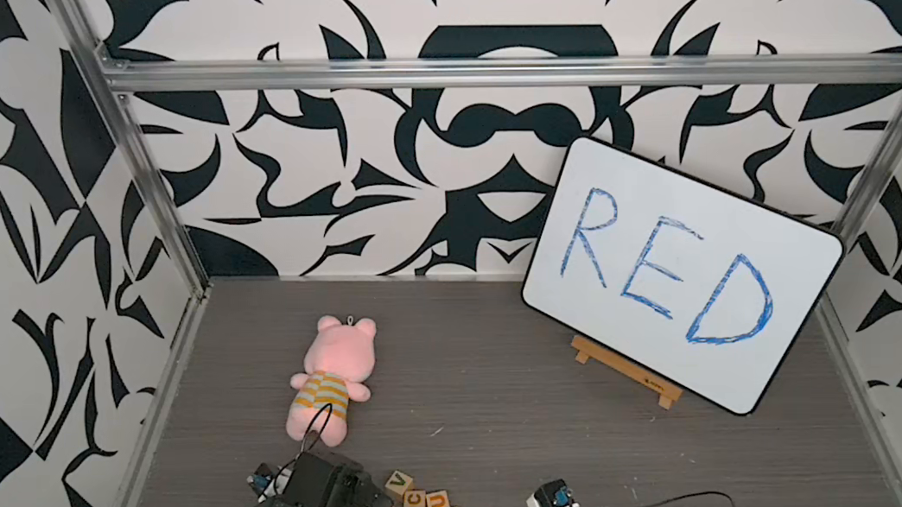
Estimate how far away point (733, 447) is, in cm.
99.8
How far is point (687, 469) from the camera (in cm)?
99.3
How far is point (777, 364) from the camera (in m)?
0.935
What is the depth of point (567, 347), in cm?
108.7
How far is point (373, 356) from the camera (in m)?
1.057
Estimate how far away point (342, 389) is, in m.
1.008
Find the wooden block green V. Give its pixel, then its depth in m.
(398, 483), 0.937 m
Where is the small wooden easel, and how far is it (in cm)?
(669, 391), 101.9 cm
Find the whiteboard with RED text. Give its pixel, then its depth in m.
(710, 289), 0.958 m
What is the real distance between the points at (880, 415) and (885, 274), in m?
0.236
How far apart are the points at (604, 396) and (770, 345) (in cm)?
26.3
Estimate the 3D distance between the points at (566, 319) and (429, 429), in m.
0.293
